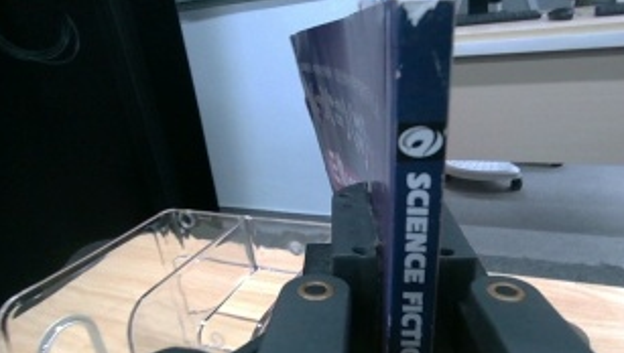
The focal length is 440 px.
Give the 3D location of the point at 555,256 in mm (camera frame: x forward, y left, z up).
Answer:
(1429, -828, -273)

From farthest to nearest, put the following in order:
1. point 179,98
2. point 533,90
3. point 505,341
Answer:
point 179,98 > point 533,90 > point 505,341

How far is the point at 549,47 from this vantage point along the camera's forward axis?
48.84 inches

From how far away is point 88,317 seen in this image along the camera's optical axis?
1.026 ft

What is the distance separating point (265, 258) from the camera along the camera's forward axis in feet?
1.145

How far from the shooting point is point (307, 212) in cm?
193.0

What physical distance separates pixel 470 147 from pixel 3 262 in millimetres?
1506

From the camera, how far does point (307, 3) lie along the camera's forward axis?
1.571 m

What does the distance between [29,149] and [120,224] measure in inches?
15.94

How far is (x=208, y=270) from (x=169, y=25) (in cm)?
128.2

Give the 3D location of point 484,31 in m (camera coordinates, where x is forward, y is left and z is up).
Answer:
(1.395, -0.557, 0.467)

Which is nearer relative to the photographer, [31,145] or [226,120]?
[31,145]

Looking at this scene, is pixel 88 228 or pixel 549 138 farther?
pixel 88 228

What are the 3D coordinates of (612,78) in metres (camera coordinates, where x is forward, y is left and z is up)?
(1.200, -0.857, 0.281)

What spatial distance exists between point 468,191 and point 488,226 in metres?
0.326

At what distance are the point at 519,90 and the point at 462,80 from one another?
0.178 m

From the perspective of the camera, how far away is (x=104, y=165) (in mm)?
1601

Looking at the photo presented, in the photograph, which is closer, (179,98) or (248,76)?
(179,98)

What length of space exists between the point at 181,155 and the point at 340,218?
1.581 m

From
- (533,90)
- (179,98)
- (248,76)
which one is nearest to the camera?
(533,90)

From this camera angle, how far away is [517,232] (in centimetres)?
160.6

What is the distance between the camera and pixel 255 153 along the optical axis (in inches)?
74.98

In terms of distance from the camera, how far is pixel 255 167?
6.344 ft
